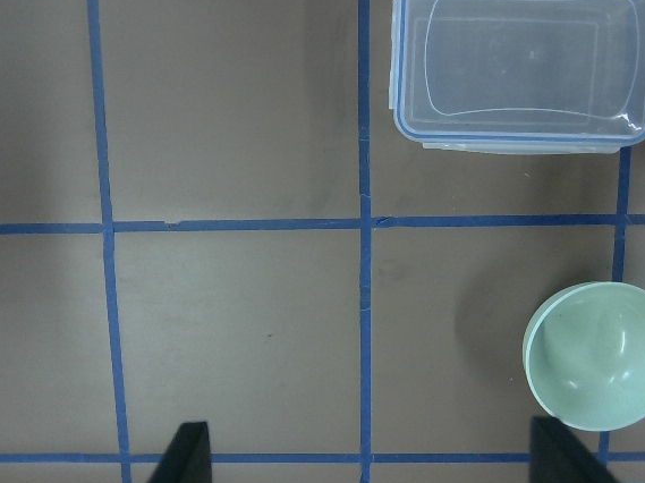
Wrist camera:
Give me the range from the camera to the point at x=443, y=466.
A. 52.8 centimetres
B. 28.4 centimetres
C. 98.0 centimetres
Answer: A
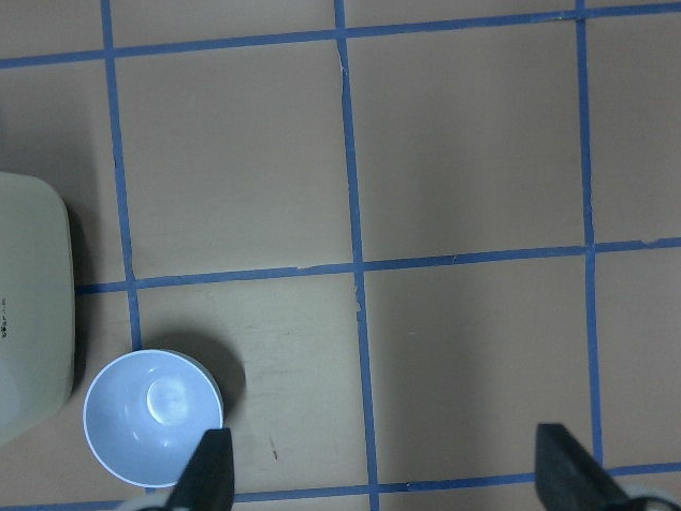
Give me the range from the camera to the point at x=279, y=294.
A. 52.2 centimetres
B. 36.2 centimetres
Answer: A
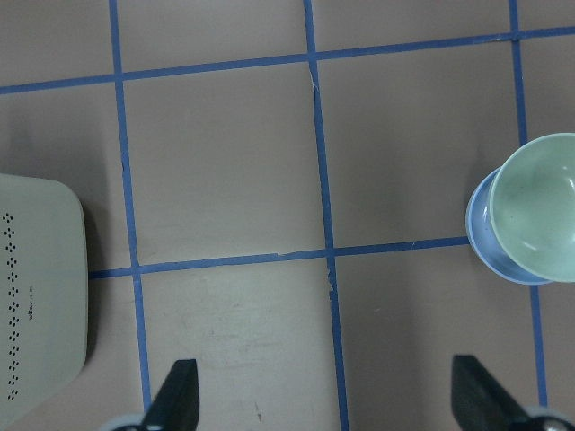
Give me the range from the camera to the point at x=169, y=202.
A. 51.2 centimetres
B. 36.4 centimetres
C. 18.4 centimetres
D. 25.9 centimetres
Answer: A
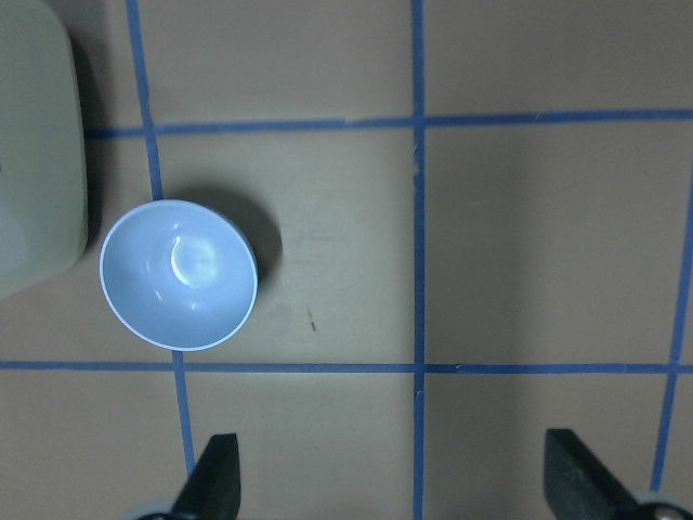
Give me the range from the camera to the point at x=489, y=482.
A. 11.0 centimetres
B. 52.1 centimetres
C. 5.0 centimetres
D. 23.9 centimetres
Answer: B
